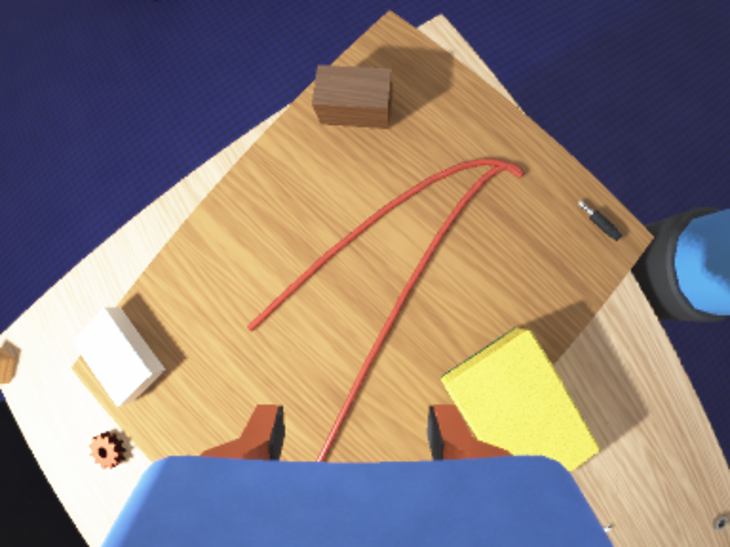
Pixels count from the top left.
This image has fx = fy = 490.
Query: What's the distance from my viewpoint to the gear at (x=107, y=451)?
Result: 337 millimeters
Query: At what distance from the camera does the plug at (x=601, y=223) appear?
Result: 326 millimeters
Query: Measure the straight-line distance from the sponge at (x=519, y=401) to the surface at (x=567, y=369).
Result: 62 millimeters
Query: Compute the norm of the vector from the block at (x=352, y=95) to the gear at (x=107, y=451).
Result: 332 millimeters
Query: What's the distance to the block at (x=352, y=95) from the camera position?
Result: 313 millimeters
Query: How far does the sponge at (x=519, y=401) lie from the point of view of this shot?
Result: 294 millimeters
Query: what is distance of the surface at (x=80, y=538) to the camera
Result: 533 millimeters
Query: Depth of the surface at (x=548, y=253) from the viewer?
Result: 336 millimeters
